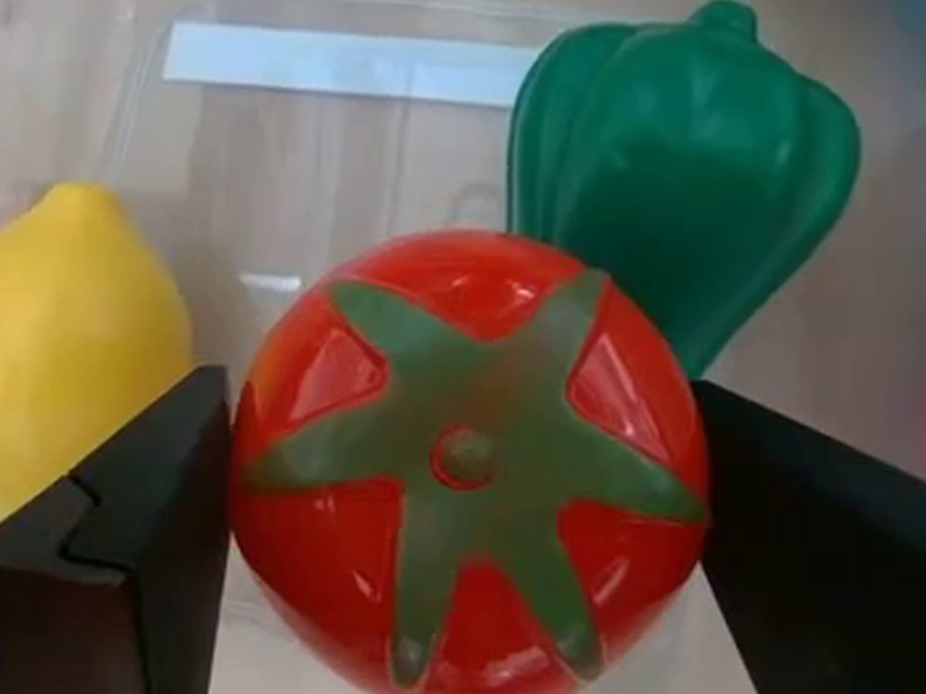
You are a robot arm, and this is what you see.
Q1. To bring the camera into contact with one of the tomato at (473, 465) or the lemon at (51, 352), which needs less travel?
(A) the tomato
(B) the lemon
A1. (A)

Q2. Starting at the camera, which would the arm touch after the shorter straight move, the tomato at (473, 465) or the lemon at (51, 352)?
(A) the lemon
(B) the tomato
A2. (B)

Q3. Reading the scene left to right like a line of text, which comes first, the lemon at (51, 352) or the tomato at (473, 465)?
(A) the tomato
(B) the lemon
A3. (B)

